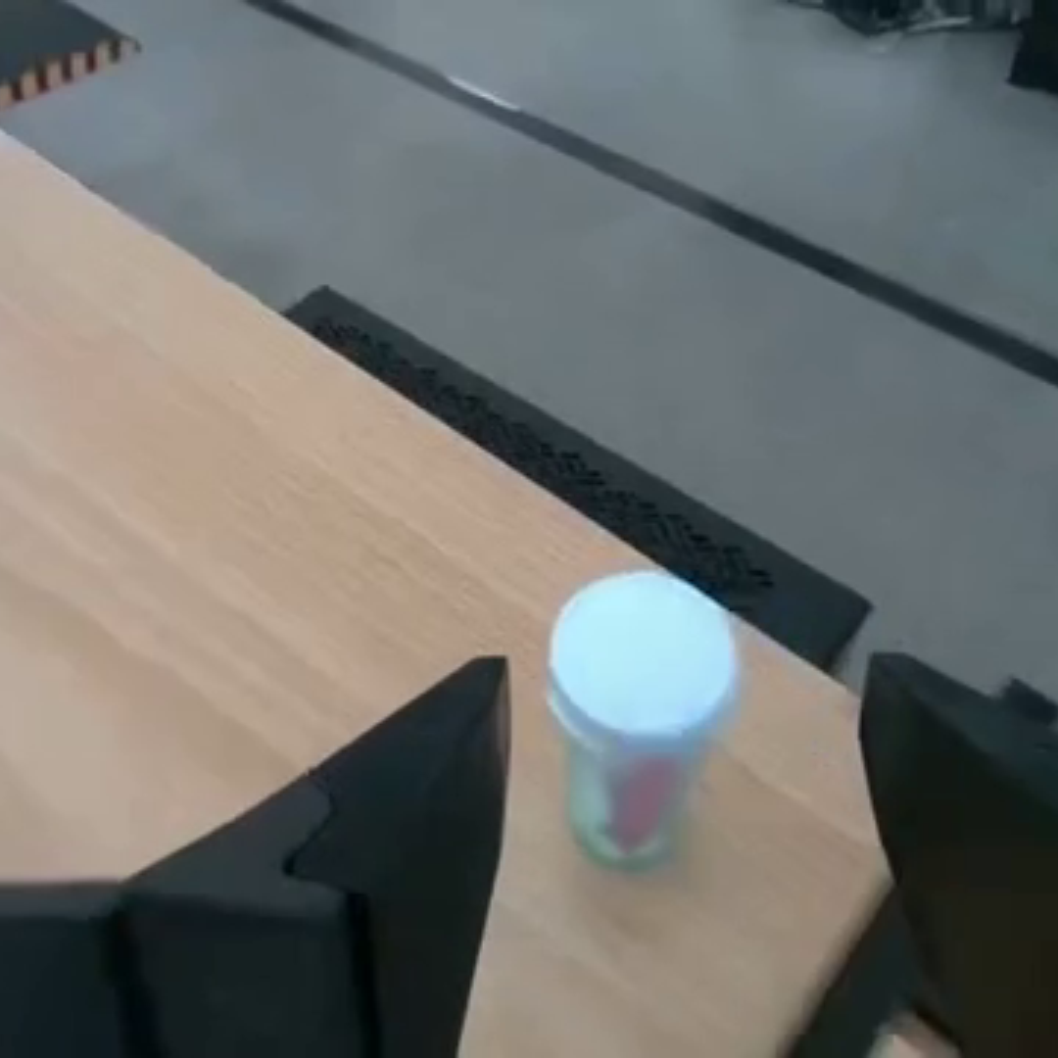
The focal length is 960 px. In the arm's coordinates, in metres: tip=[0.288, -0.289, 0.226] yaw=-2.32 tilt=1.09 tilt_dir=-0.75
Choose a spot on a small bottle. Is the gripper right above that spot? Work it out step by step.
Small bottle: at (636, 715)
Where the gripper would land: (653, 932)
Error right in the picture ≈ -0.005 m
Error up in the picture ≈ 0.010 m
Picture right, in the arm's axes = (cos(yaw), sin(yaw)) = (cos(-2.32), sin(-2.32)) = (-0.681, -0.732)
Picture up, in the arm's axes = (-sin(yaw), cos(yaw)) = (0.732, -0.681)
Move = error right · picture right + error up · picture up = -0.005 · (-0.681, -0.732) + 0.010 · (0.732, -0.681) = (0.011, -0.003) m
Target = tip + move = (0.288, -0.289) + (0.011, -0.003) = (0.299, -0.292) m
Distance to move = √(0.011² + (-0.003)²) = 0.011 m
Lined up (within 0.02 m)? 0.011 < 0.02, so yes
